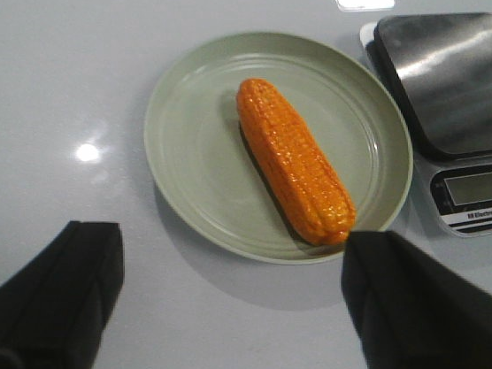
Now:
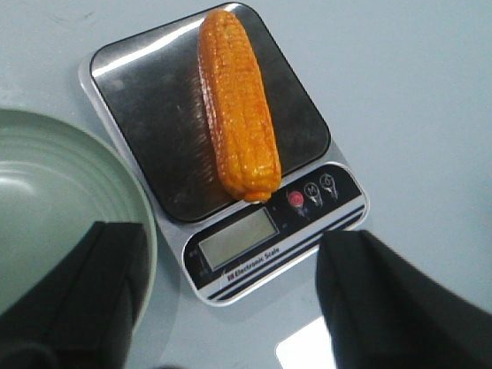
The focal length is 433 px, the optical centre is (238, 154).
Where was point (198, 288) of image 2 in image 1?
[441, 213]
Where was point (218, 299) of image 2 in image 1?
[457, 229]
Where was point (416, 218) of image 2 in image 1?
out of view
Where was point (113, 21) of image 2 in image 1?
[377, 13]
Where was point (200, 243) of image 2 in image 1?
[446, 179]
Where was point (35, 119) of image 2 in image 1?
[325, 52]
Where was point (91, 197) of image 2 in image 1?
[351, 123]
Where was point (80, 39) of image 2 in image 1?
[350, 18]
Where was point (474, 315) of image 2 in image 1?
on the gripper
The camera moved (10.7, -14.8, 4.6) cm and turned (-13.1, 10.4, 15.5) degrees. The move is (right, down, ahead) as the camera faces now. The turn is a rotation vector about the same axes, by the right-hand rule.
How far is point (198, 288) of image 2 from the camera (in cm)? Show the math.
Same point in image 1: (441, 213)
Lens distortion: small
With the camera's turn undone = (441, 213) rotated by (13.1, -10.4, -15.5) degrees = (348, 71)
Shift in y = 71 - 288 = -217 px
Pixels from centre = 71 - 154 = -83 px
Depth = (focal length * move down - pixels from centre * move ahead) / shift = (433 * (-14.8) - (-83) * 4.6) / (-217) = (-6408.4 - (-381.8)) / (-217) = -6026.6 / (-217) = 27.8 cm
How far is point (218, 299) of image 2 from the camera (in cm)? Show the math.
Same point in image 1: (457, 229)
Lens distortion: small
With the camera's turn undone = (457, 229) rotated by (13.1, -10.4, -15.5) degrees = (365, 82)
Shift in y = 82 - 299 = -217 px
Pixels from centre = 82 - 154 = -72 px
Depth = (focal length * move down - pixels from centre * move ahead) / shift = (433 * (-14.8) - (-72) * 4.6) / (-217) = (-6408.4 - (-331.2)) / (-217) = -6077.2 / (-217) = 28.0 cm
